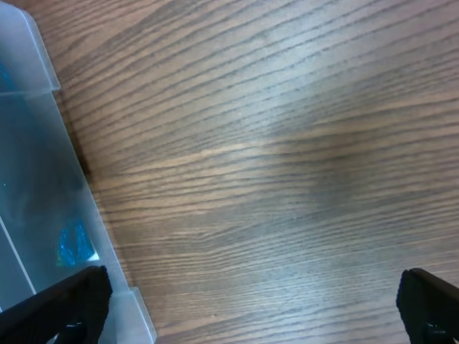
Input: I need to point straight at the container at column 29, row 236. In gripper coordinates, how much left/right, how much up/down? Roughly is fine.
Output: left: 171 mm and down: 72 mm
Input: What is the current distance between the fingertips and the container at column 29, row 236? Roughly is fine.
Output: around 220 mm
